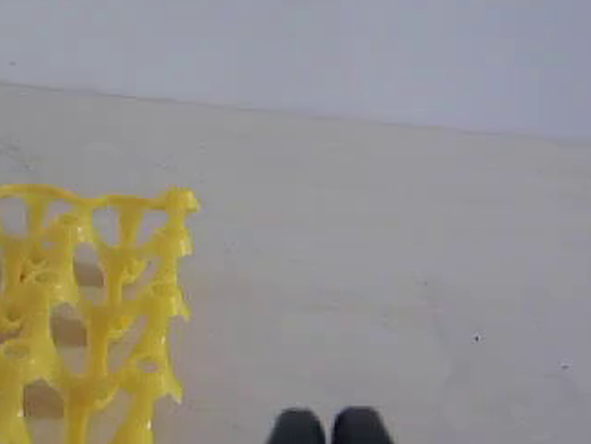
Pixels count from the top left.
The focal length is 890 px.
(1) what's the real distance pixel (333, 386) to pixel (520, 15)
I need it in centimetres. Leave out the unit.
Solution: 36.2
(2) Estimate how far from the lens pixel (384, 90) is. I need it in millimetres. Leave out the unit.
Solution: 683
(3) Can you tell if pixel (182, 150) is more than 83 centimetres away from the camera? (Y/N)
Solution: N.
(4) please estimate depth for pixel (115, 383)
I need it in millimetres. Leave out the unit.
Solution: 345
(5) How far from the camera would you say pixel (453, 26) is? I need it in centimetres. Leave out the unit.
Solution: 65.8
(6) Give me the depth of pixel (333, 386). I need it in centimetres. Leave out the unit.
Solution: 41.3
